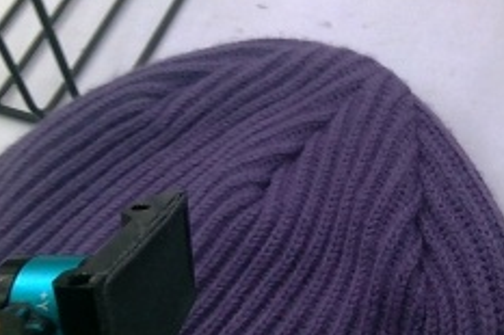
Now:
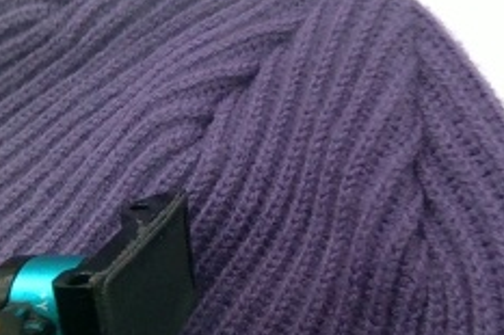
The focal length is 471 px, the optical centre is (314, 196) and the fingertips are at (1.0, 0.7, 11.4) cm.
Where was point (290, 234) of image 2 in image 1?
[326, 268]
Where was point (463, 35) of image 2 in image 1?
[455, 127]
